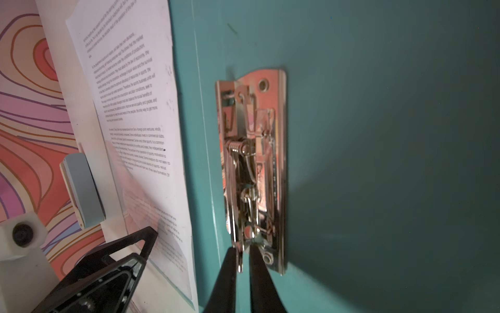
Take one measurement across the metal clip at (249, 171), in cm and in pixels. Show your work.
True size ~ 3.5 cm
Opposite edges: (221, 172), (286, 171)
Apparent size = sqrt((286 - 221)**2 + (172 - 171)**2) = 65 px
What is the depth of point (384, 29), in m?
0.05
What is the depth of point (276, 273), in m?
0.10
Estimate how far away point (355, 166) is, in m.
0.07
